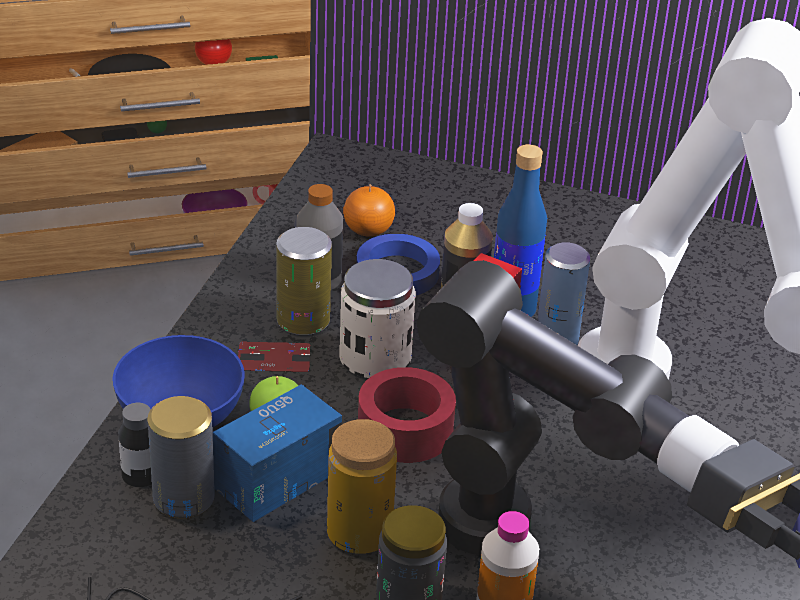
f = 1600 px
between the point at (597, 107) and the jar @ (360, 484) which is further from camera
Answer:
Of the point at (597, 107) and the jar @ (360, 484), the one farther from the camera is the point at (597, 107).
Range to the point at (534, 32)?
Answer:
From where the picture was taken, the point at (534, 32) is about 2.14 metres away.
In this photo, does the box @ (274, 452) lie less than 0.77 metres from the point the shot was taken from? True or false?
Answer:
False.
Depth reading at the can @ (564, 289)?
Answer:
The can @ (564, 289) has a depth from the camera of 1.90 metres.
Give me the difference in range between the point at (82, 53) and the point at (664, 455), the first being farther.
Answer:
The additional distance from the camera to the point at (82, 53), beyond the point at (664, 455), is 1.62 metres.
